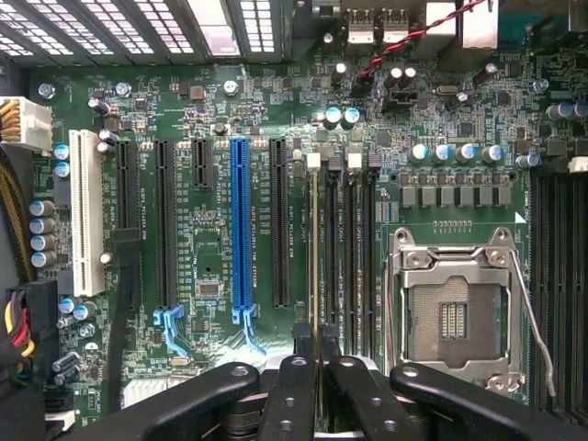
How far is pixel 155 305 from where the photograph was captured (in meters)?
0.200

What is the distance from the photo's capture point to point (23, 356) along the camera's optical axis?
152 millimetres

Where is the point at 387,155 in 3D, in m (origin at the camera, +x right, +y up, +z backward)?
(0.052, 0.038, -0.199)

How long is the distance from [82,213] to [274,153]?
0.105 m

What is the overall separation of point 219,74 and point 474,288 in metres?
0.183

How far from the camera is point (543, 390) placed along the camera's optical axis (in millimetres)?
199

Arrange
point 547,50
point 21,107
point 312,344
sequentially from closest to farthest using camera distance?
point 312,344
point 21,107
point 547,50

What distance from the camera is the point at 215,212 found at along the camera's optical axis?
0.199 m

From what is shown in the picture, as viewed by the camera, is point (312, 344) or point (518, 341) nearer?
point (312, 344)

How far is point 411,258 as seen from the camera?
19.6 centimetres

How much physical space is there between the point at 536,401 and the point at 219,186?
211mm

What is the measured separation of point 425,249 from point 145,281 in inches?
6.10

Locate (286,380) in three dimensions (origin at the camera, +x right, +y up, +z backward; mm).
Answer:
(-2, -42, -97)

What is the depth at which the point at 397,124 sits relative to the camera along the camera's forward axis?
0.198 meters

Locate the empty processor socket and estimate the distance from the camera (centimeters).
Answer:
(451, 312), 19.9 centimeters

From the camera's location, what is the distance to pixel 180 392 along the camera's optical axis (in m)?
0.089

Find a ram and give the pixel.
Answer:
(316, 266)

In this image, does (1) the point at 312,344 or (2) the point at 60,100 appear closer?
(1) the point at 312,344

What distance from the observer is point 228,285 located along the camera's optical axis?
0.657 ft
